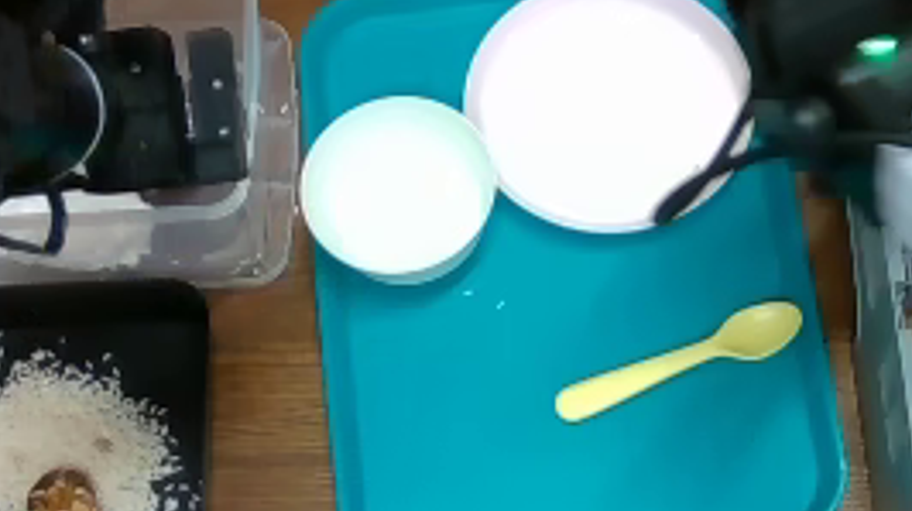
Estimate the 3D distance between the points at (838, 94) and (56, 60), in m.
0.310
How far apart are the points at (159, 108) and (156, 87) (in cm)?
0.9
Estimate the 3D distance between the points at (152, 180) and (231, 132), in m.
0.040
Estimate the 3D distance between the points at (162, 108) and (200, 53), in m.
0.039
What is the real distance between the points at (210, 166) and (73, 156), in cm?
6.6
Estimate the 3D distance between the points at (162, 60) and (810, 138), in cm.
28.7
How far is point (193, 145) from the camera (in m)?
0.695
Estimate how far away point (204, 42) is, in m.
0.699
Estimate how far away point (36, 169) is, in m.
0.637
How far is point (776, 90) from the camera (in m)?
0.606
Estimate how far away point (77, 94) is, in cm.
63.3
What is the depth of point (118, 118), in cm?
67.2
